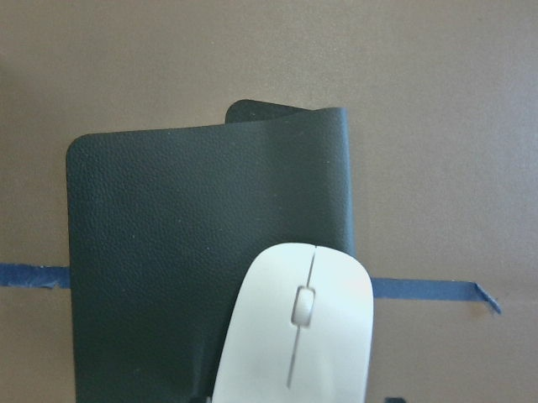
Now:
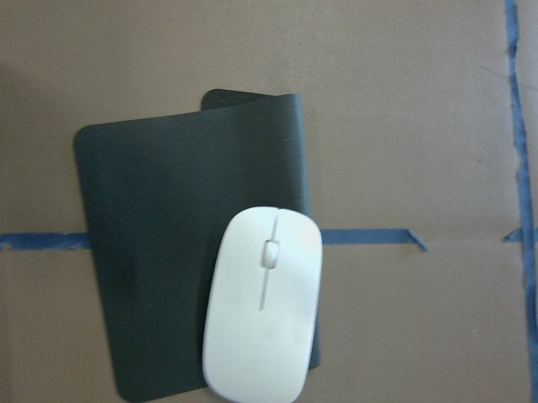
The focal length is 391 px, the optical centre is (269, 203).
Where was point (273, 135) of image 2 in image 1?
[312, 157]
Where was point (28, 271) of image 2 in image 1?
out of view
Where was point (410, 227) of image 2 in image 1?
[478, 281]
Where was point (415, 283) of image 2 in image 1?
[486, 353]
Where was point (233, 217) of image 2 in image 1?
[257, 256]
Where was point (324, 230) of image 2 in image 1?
[372, 278]
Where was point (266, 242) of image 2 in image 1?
[299, 289]
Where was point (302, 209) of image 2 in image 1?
[346, 248]
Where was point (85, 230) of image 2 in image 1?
[67, 263]
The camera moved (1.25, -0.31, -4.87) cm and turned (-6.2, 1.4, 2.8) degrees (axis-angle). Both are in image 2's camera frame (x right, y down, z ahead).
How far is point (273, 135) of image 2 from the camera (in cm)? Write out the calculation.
Match in image 1: (312, 157)
Lens distortion: small
Corrected for the turn = (312, 157) rotated by (6.2, -1.4, -2.8) degrees = (300, 112)
Shift in x = 300 - 273 = 27 px
Pixels from centre = 300 - 269 = 31 px
Depth = (focal length · move right - pixels from centre · move ahead) / shift = (391 · 1.25 - 31 · (-4.87)) / 27 = (488.75 - (-150.97)) / 27 = 639.72 / 27 = 23.7 cm
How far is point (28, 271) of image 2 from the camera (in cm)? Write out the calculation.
Match in image 1: out of view, so can't triangulate
Estimated depth ≈ 21.8 cm
